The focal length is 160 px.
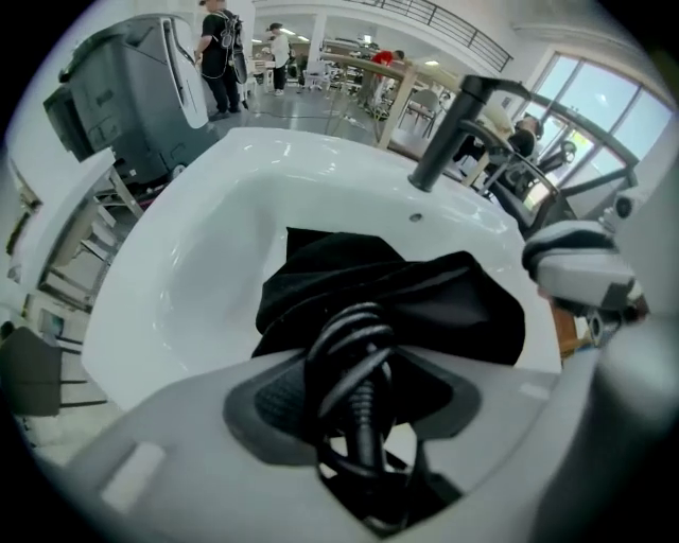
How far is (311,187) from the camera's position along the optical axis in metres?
0.210

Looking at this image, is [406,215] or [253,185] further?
[406,215]

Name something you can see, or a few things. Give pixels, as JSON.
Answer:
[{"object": "black coiled cord", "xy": [355, 351]}, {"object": "bag", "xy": [446, 302]}]

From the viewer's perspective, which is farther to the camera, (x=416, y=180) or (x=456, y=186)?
(x=456, y=186)

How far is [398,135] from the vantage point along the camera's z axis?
0.538m

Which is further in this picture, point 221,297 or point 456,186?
point 456,186

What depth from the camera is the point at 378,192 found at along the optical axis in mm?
221

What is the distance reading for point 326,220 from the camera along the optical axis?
0.834 feet

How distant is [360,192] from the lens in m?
0.218

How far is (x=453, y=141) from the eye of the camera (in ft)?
0.543

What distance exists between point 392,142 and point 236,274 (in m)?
0.617

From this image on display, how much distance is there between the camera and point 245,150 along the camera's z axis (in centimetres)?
20.5

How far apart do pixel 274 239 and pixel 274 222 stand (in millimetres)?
27

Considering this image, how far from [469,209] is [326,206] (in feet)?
0.893

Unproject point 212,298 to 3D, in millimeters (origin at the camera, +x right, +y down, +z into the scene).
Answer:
(-134, 29, 131)

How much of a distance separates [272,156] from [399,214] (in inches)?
8.78

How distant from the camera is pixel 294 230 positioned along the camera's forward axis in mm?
260

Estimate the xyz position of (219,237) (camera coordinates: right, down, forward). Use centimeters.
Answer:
(-14.1, -3.5, 14.7)
